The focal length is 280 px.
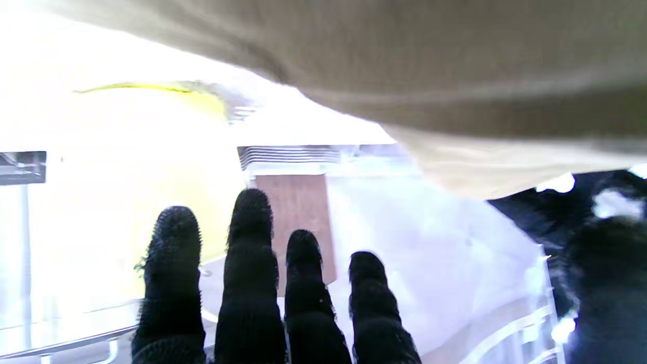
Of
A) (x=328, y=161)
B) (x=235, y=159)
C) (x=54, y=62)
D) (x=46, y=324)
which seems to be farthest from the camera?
(x=328, y=161)

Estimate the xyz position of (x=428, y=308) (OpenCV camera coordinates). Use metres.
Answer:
(0.270, 0.327, 0.733)

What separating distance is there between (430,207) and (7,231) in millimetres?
847

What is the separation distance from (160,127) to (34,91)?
10.5 centimetres

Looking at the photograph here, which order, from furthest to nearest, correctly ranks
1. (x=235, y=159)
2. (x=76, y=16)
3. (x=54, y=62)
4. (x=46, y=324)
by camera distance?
(x=46, y=324), (x=235, y=159), (x=54, y=62), (x=76, y=16)

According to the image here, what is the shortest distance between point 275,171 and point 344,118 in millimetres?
208

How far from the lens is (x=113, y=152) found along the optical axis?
0.227 m

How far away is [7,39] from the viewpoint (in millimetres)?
165

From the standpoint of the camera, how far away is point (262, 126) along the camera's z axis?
42.3cm

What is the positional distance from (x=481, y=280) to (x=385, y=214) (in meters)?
0.410

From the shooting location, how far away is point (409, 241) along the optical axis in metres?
0.736

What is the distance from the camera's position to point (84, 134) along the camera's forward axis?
0.747 feet

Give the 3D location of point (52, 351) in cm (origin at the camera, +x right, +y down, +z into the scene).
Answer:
(-37.8, 23.7, 37.4)

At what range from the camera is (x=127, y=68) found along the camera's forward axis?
0.718 ft

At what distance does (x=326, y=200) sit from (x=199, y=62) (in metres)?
0.445

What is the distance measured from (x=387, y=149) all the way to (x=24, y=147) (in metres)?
0.683

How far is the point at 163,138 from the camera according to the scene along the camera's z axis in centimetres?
24.4

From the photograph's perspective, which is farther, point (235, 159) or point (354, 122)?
point (354, 122)

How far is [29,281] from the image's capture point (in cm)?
38.1

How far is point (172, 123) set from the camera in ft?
0.824

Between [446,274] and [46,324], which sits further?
[446,274]

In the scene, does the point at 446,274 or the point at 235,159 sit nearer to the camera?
the point at 235,159

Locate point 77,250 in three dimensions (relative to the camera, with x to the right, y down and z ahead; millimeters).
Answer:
(-192, 54, 213)
